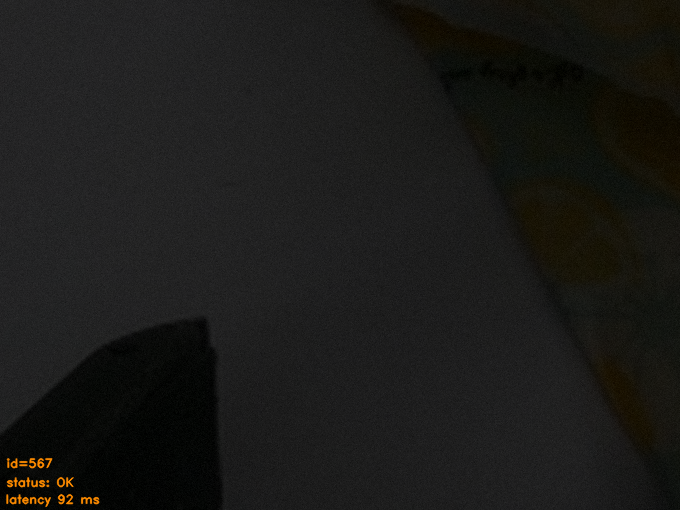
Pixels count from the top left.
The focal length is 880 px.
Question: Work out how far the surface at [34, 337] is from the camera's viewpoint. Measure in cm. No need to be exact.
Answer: 16 centimeters

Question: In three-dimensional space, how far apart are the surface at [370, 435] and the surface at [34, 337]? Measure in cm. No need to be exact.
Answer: 6 centimeters

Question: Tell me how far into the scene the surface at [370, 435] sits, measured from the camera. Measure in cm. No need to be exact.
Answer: 14 centimeters

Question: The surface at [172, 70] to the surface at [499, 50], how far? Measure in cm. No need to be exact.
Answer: 7 centimeters

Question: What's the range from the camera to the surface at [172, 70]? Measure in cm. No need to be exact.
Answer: 19 centimeters

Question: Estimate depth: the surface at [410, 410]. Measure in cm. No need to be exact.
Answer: 14 centimeters

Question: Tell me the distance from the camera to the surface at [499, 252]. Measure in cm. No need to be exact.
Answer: 16 centimeters

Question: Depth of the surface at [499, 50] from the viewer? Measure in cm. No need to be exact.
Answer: 17 centimeters

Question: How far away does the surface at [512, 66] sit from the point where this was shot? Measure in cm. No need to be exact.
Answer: 17 centimeters

